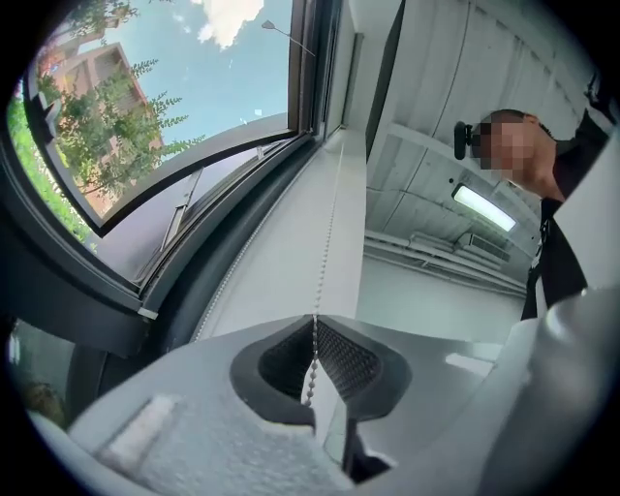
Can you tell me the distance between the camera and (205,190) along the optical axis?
1.011 feet

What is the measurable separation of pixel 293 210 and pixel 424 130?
160.6 cm

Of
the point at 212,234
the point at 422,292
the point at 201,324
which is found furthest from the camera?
the point at 422,292

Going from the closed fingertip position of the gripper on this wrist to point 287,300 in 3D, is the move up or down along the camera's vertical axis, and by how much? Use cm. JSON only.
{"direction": "down", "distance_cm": 3.1}

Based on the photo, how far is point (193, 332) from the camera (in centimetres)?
17.2

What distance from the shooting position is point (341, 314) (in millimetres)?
209

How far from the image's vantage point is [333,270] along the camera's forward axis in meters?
0.253

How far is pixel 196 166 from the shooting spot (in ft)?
1.068

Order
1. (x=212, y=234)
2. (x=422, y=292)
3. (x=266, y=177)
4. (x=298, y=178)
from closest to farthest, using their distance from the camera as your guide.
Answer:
(x=212, y=234) → (x=266, y=177) → (x=298, y=178) → (x=422, y=292)

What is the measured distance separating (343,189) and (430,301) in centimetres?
230.7

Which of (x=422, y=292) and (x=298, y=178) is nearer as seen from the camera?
(x=298, y=178)

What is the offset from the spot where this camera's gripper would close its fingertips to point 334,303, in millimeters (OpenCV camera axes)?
(32, 36, 109)

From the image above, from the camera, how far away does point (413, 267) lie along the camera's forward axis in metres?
1.882

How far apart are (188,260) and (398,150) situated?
1.768 meters

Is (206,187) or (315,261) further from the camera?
(206,187)

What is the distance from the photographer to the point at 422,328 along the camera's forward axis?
59.50 inches

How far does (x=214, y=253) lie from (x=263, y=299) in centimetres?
11.1

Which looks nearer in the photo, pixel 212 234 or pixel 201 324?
pixel 201 324

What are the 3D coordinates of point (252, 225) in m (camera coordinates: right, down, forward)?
(-0.115, -0.044, 0.283)

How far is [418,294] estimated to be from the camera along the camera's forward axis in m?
1.759

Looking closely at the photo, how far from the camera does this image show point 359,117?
0.890m

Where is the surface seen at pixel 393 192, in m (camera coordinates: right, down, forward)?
(1.000, -0.649, 1.541)

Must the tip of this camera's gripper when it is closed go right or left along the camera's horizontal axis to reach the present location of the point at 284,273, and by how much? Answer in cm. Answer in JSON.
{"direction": "left", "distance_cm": 5.1}

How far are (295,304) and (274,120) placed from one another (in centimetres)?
64.7

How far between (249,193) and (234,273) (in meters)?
0.178

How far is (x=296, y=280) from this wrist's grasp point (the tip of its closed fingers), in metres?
0.133

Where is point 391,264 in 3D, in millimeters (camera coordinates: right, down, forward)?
(1221, 269, 1996)
